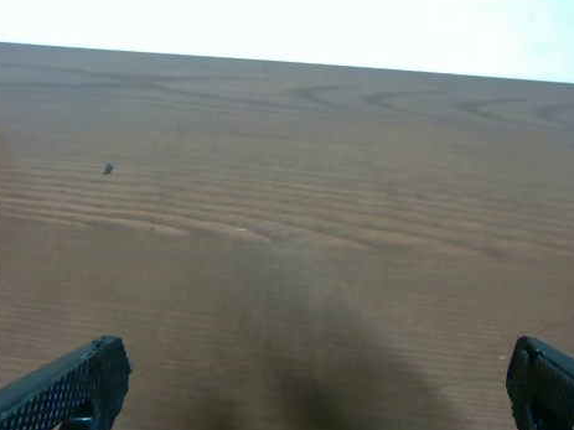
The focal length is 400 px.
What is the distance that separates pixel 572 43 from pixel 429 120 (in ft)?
0.797

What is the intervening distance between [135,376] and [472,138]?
1.241ft

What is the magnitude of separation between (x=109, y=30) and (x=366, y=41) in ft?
1.107

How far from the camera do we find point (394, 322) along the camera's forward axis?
247mm

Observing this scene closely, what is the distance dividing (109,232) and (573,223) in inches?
14.51

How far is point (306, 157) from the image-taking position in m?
0.380

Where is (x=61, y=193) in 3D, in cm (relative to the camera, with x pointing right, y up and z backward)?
(-18.2, 1.7, -33.7)

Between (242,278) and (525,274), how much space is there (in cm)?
20.0

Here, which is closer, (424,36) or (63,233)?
(63,233)

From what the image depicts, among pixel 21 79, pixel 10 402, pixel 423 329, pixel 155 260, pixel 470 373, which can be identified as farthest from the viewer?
pixel 21 79

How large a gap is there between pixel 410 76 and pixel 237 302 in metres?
0.415

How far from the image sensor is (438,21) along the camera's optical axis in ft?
1.610

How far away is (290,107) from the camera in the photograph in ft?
1.495

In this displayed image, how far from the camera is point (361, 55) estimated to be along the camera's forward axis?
1.736 feet

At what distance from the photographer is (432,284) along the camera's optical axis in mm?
269

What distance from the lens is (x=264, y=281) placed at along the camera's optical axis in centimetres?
27.1

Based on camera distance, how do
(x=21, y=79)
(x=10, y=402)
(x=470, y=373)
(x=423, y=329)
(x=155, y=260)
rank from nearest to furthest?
(x=10, y=402)
(x=470, y=373)
(x=423, y=329)
(x=155, y=260)
(x=21, y=79)

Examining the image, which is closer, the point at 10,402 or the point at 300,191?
the point at 10,402

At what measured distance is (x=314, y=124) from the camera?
42.8cm

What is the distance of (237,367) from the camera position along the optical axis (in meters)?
0.225

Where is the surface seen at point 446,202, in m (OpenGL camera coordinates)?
(0.136, 0.011, -0.334)

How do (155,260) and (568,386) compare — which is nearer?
(568,386)

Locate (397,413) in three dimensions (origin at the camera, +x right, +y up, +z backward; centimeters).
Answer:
(5.8, -10.4, -20.6)
